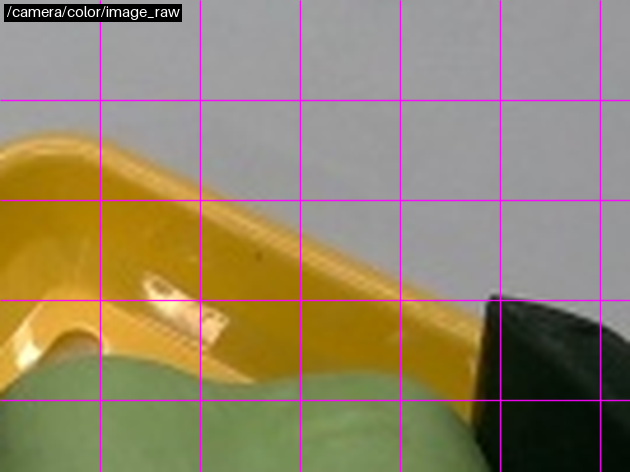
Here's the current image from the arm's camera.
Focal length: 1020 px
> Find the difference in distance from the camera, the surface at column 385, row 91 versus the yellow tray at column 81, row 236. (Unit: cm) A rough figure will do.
6 cm
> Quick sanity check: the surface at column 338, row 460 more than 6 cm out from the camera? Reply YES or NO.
YES
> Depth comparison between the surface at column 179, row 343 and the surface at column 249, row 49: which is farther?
the surface at column 249, row 49
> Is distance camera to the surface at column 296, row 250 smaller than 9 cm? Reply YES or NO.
NO
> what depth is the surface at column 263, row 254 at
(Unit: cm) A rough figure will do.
18 cm
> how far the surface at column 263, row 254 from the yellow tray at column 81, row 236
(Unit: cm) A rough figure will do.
4 cm
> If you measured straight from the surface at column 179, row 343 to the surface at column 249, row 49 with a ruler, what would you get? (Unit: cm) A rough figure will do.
9 cm
